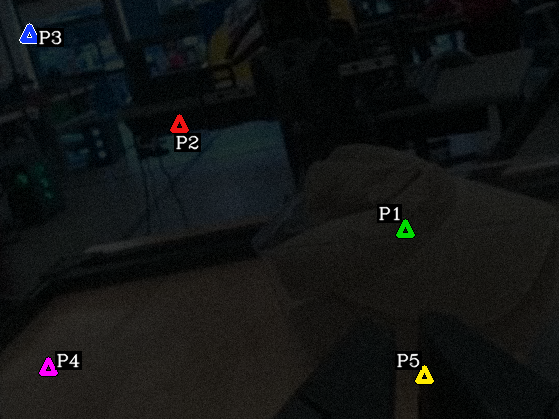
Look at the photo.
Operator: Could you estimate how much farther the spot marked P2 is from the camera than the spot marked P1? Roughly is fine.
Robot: About 90 centimetres.
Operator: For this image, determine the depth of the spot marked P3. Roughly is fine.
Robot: About 526 centimetres.
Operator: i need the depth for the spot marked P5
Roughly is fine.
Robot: About 10 centimetres.
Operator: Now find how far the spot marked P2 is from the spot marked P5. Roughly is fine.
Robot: About 130 centimetres.
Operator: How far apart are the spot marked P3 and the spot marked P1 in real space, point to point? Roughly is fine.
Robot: About 537 centimetres.
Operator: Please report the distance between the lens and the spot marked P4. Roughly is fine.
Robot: About 64 centimetres.
